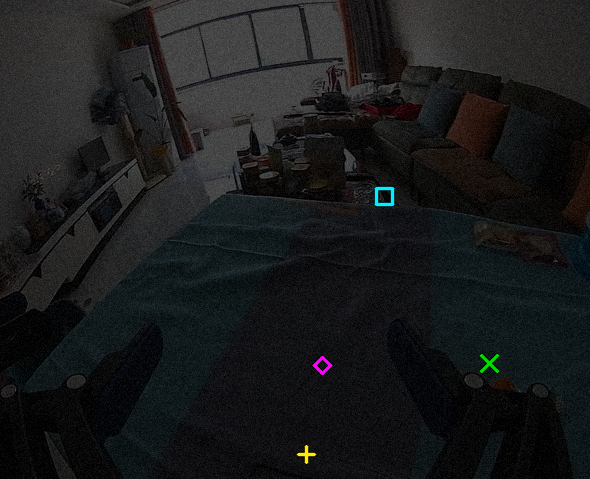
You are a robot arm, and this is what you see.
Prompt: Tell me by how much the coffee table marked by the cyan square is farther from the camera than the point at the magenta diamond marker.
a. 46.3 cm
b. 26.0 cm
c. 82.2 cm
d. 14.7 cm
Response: c.

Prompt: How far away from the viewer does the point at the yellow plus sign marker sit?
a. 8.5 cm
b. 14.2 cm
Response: b.

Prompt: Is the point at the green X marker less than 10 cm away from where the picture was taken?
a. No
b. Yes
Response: a.

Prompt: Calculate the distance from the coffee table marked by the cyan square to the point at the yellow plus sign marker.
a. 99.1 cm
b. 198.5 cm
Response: a.

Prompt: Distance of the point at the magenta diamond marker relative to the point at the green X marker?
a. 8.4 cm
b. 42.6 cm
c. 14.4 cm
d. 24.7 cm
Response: c.

